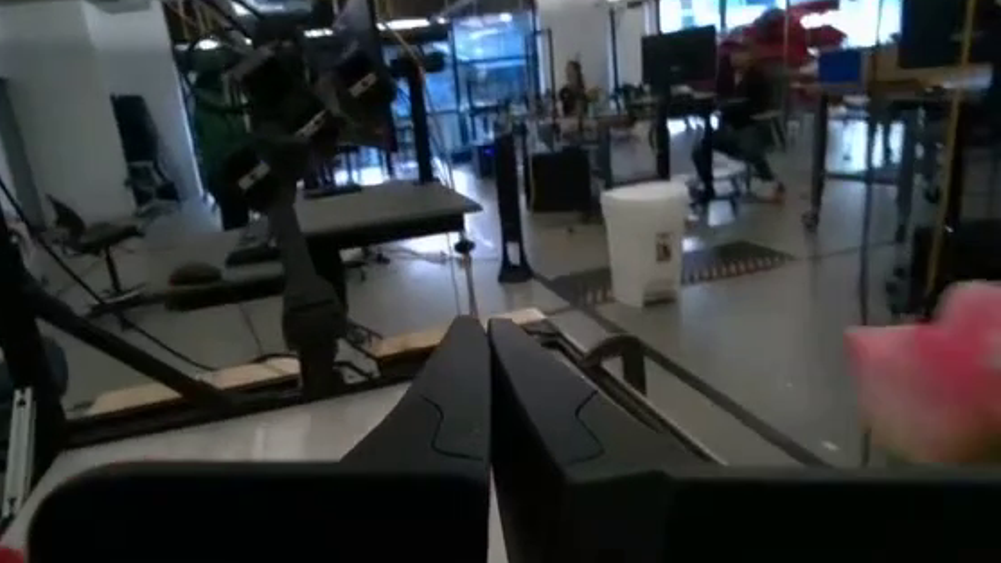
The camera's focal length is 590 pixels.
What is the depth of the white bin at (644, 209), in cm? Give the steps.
Physical size: about 39.0 cm
Edges: (609, 249), (682, 239)
Apparent size = sqrt((682 - 609)^2 + (249 - 239)^2) = 74 px
Depth = focal length * physical size / apparent size = 590 * 39.0 / 74 = 310.9 cm
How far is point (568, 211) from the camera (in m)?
5.430
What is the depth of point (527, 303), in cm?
350.1
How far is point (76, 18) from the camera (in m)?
4.924
